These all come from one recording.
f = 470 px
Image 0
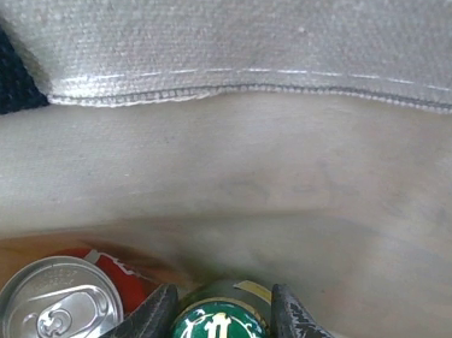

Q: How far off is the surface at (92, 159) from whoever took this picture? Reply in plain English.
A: In this image, the depth of the surface at (92, 159) is roughly 4.0 inches.
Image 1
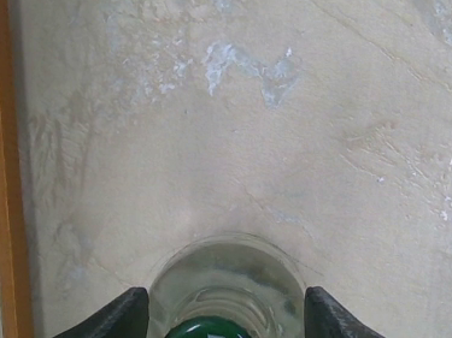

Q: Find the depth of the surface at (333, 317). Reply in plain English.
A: The distance between the lens and the surface at (333, 317) is 4.3 inches.
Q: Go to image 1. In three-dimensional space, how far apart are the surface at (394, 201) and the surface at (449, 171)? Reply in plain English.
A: Measured point to point, the surface at (394, 201) and the surface at (449, 171) are 1.5 inches apart.
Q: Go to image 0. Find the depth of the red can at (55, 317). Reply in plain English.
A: The estimated depth of the red can at (55, 317) from the camera is 7.4 inches.
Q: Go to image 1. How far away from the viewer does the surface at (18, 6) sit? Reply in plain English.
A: The depth at the surface at (18, 6) is 12.2 inches.
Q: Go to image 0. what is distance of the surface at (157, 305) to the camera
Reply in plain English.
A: Measured from the camera, the surface at (157, 305) is 4.6 inches away.
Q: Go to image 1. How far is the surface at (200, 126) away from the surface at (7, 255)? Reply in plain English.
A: The straight-line distance between the surface at (200, 126) and the surface at (7, 255) is 5.2 inches.
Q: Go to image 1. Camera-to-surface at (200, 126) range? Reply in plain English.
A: The depth of the surface at (200, 126) is 11.4 inches.
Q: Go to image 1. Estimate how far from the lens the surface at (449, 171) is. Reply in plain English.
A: The camera is separated from the surface at (449, 171) by 10.8 inches.
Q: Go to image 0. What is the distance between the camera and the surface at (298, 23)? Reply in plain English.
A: The surface at (298, 23) is at a depth of 2.6 inches.
